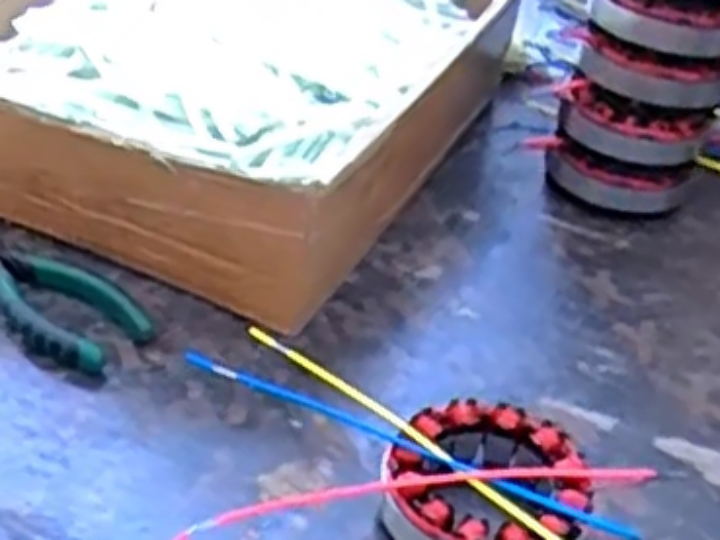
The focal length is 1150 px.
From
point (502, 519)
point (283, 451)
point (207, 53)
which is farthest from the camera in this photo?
point (207, 53)

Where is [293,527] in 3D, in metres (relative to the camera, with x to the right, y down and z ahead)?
(-0.028, 0.108, 0.481)

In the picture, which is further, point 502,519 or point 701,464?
point 701,464

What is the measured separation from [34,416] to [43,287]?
8.1cm

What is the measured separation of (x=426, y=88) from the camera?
2.024ft

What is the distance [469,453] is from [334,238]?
0.432ft

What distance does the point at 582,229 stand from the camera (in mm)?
696

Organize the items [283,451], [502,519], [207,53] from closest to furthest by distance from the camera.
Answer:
[502,519] → [283,451] → [207,53]

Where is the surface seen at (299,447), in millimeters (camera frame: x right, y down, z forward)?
(-28, 81, 521)

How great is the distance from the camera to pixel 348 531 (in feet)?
1.578

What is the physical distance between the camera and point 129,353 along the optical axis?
554 mm

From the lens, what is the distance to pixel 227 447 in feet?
1.690

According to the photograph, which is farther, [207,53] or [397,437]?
[207,53]

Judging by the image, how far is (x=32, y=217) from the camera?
615 millimetres

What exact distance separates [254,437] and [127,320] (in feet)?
0.303

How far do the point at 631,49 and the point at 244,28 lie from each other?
21.5 centimetres

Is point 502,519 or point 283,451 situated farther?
point 283,451

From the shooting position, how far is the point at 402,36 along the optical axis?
2.298ft

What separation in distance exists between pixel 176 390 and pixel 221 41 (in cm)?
19.9

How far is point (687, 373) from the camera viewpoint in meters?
0.599

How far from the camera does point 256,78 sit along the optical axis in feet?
1.987

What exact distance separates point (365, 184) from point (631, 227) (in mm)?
201

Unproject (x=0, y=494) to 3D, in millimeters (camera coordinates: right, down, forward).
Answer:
(-153, 95, 477)
